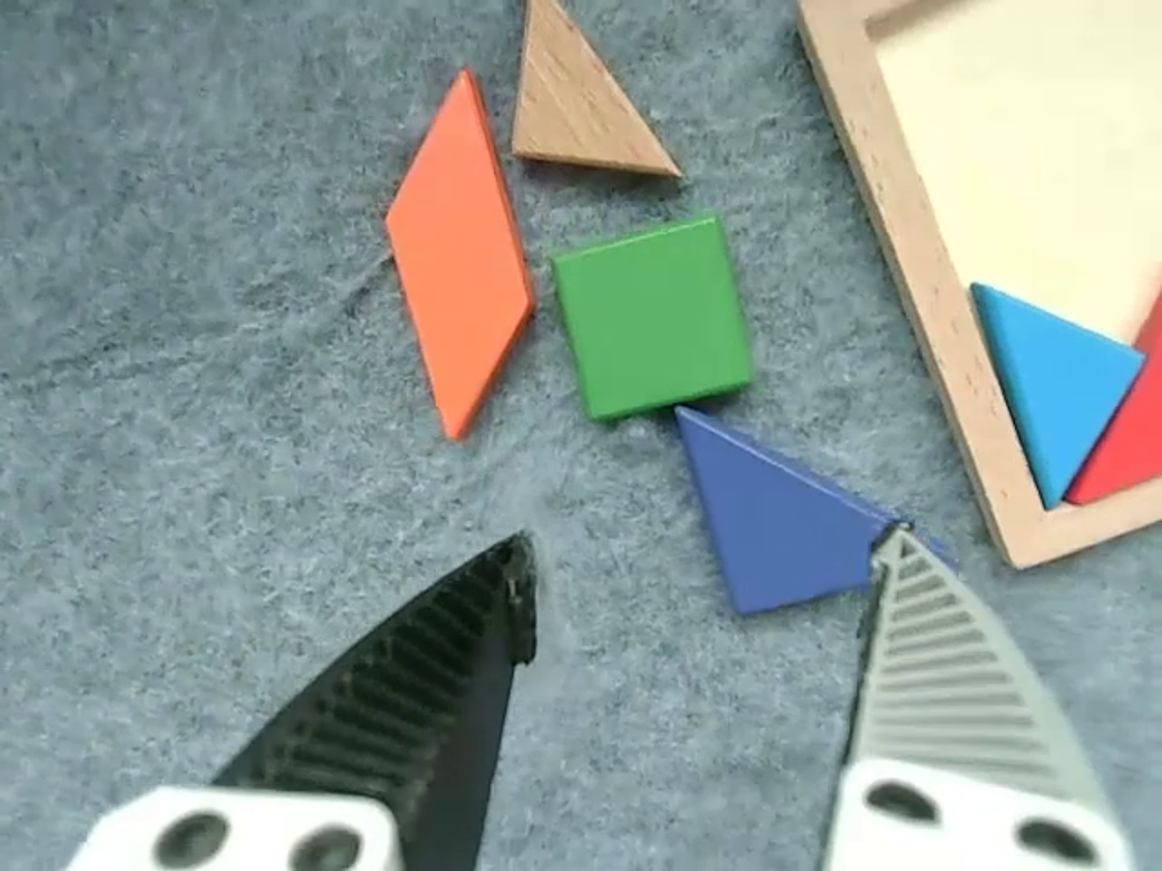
Q1. Going to the small blue triangle near <792, 536> after the yellow triangle near <574, 113>, would the gripper head left or right?
A1. right

Q2. To blur out the part of the square wooden tray near <845, 31> for privacy, which half of the image should I blur, right or left?
A2. right

Q3. Which direction, left or right from the camera's perspective, does the green square near <650, 309> travel if someone pushes it directly toward the red triangle near <1122, 461>?
A3. right

Q4. Suppose a gust pushed the green square near <650, 309> leftward in the camera's view. Would that bring it nearer to the red triangle near <1122, 461> side to side?
A4. no

